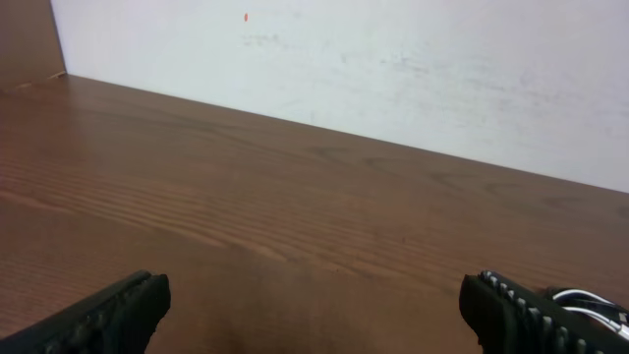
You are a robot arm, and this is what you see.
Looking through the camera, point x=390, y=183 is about forty-nine centimetres away.
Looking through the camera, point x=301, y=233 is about thirty-six centimetres away.
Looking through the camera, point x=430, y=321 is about twenty-nine centimetres away.
